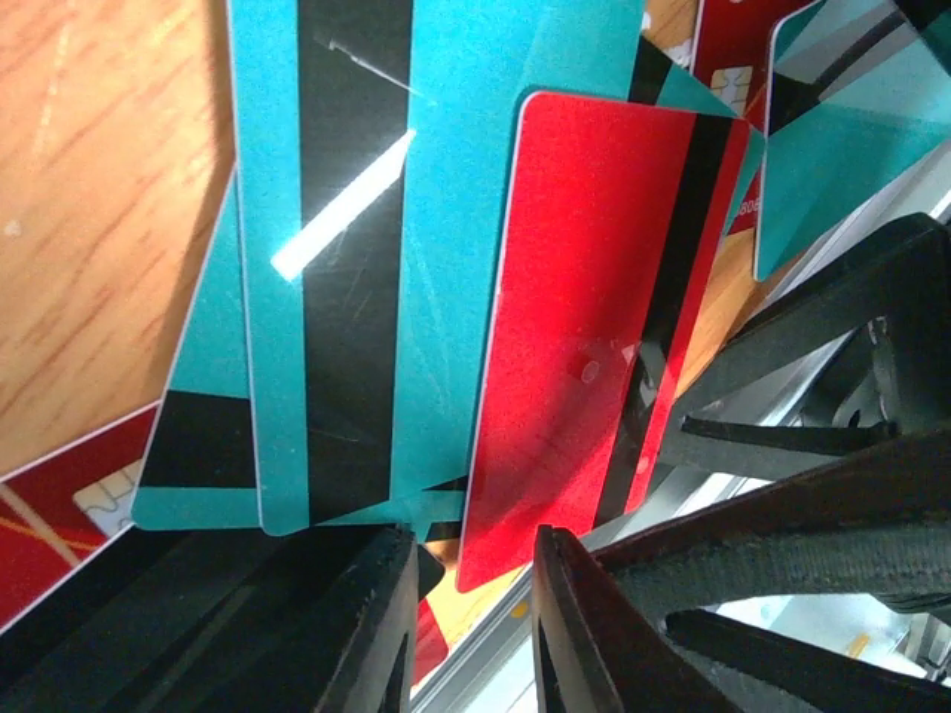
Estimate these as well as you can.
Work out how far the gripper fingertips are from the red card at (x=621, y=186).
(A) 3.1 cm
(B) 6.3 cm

(B) 6.3 cm

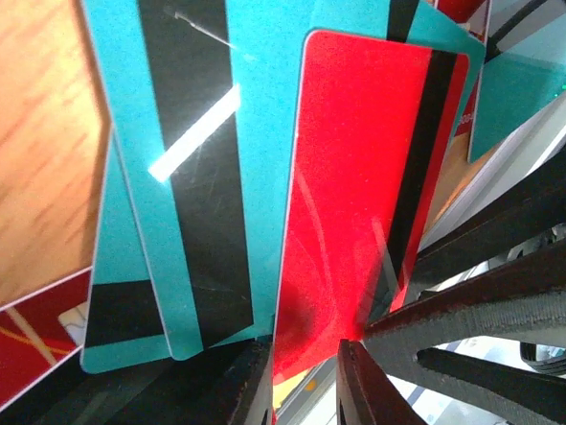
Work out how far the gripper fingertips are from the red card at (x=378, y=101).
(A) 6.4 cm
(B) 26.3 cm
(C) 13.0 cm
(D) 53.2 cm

(A) 6.4 cm

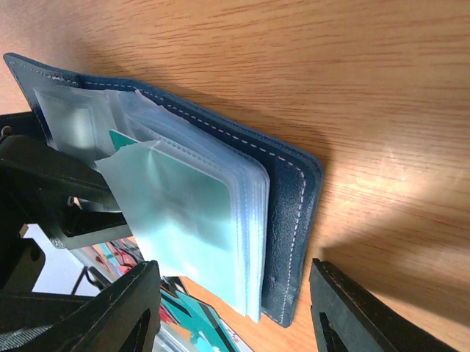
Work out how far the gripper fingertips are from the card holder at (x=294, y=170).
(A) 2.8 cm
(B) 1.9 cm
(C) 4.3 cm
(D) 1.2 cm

(C) 4.3 cm

